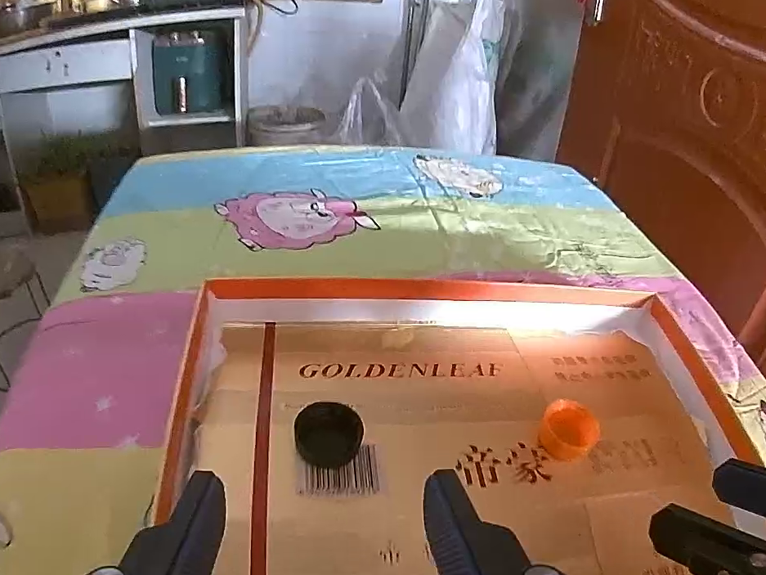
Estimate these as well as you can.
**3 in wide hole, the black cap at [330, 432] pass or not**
yes

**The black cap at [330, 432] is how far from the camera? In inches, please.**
8.6 in

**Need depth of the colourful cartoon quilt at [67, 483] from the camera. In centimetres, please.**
21.0 cm

